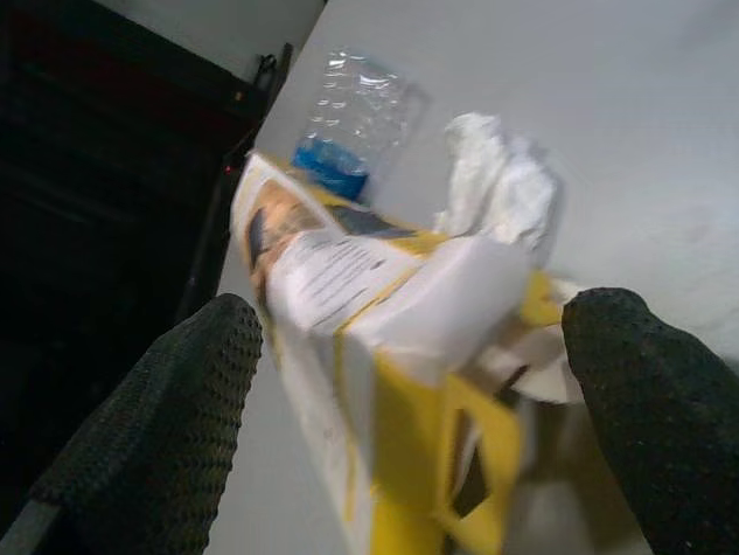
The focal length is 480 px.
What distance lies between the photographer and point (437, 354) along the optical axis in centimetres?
11.1

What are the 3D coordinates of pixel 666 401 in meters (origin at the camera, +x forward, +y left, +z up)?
(0.066, -0.042, -0.017)

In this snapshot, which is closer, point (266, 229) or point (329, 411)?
point (329, 411)

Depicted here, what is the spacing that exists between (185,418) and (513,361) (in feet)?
0.233

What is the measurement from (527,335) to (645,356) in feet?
0.131

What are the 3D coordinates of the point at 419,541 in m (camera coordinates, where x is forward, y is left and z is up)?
(0.120, -0.013, -0.067)

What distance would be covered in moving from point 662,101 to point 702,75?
0.035 ft

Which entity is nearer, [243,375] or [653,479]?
[653,479]

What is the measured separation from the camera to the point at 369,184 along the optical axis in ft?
1.079

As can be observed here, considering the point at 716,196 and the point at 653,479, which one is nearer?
the point at 653,479

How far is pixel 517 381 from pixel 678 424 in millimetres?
42

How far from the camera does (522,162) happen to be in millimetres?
182

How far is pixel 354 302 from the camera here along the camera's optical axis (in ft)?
0.413

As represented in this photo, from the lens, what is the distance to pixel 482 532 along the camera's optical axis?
10.7 centimetres

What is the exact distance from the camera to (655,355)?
0.071 metres

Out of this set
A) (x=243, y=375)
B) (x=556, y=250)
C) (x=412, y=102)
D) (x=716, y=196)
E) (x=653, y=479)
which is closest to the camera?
(x=653, y=479)

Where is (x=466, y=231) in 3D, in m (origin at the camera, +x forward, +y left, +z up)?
(0.184, -0.038, 0.018)

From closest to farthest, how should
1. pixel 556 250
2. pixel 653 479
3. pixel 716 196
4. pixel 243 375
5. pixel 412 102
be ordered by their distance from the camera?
pixel 653 479 → pixel 243 375 → pixel 716 196 → pixel 556 250 → pixel 412 102

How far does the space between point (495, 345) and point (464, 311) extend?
0.037ft

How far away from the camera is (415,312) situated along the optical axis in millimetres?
111

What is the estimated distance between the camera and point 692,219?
0.117 metres

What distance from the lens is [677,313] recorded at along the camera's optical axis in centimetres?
11.2

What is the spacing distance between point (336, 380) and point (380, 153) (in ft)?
0.645
